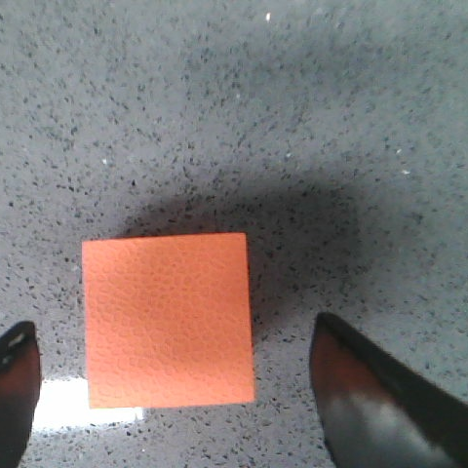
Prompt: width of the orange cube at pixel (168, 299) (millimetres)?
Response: 58 millimetres

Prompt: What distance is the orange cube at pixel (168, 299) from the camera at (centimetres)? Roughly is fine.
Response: 17 centimetres

